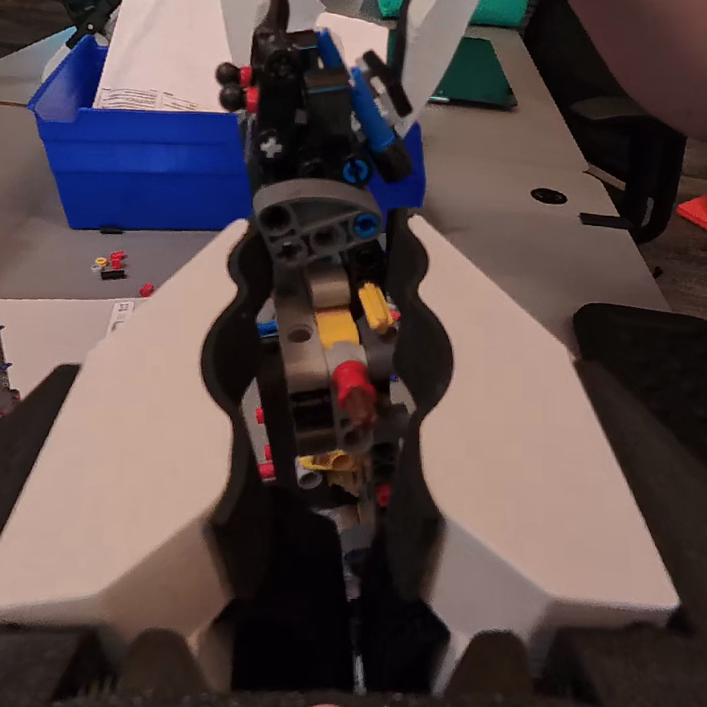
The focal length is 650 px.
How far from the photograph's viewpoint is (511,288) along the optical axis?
493mm

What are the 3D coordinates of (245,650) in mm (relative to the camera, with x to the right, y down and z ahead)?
(-38, 102, 236)

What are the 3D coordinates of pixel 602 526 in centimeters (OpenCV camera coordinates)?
(2.7, 1.8, 7.4)

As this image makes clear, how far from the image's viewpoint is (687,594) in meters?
0.07

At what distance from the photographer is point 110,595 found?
6.6 cm

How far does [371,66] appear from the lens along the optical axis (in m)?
0.14

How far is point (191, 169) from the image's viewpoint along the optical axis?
474 millimetres

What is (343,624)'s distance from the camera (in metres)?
0.24

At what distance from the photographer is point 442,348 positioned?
10.0 centimetres

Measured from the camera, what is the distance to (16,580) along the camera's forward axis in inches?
2.63

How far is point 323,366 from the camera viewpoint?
12.5cm

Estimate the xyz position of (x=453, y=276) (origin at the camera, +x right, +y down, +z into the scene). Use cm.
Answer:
(1.8, -1.5, 11.4)
